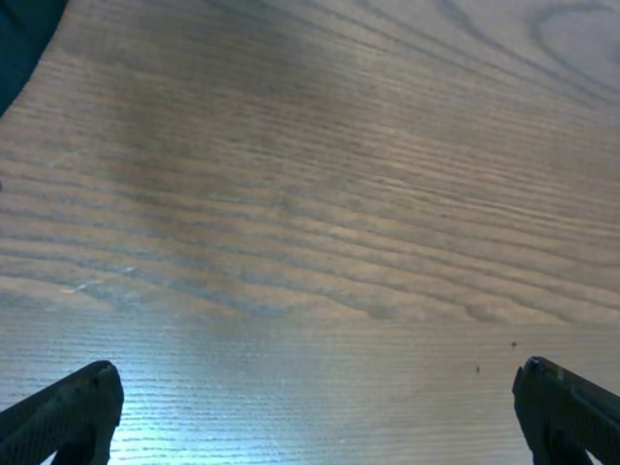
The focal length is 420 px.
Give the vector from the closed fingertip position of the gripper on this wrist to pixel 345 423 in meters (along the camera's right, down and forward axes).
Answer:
(0.023, 0.095, 0.186)

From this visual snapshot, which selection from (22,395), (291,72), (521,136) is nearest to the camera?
(22,395)

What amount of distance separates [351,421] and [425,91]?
0.798 ft

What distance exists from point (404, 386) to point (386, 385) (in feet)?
0.05

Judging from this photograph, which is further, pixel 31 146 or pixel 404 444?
pixel 404 444

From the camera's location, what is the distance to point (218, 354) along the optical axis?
258 mm

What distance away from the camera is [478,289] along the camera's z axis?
31.9cm

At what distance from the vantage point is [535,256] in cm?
33.8

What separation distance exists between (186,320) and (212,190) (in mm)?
81

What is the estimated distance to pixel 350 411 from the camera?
0.928 feet

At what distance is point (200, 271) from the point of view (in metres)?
0.26

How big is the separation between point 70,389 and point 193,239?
7.19 inches

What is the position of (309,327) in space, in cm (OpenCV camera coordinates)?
(0.0, 6.2, 27.6)

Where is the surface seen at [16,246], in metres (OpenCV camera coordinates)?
(-0.159, 0.007, 0.228)

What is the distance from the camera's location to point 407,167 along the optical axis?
11.99 inches

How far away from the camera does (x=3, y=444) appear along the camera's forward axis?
0.06 m

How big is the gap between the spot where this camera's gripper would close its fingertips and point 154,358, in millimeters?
182

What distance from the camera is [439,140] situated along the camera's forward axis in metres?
0.31

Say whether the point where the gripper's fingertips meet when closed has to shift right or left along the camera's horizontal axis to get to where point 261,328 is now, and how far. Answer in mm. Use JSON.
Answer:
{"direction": "left", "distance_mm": 32}

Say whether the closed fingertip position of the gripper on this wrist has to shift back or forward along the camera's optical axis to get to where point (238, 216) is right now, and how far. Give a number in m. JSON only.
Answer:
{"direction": "forward", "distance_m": 0.170}

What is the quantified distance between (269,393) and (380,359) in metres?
0.08

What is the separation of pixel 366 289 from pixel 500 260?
0.12 meters

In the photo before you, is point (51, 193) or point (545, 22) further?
point (545, 22)

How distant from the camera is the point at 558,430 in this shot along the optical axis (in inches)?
3.13

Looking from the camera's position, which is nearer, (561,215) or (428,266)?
(428,266)

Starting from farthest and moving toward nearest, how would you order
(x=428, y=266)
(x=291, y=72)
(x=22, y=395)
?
(x=428, y=266)
(x=291, y=72)
(x=22, y=395)

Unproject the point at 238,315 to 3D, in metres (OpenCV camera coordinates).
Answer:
(-0.045, 0.052, 0.263)
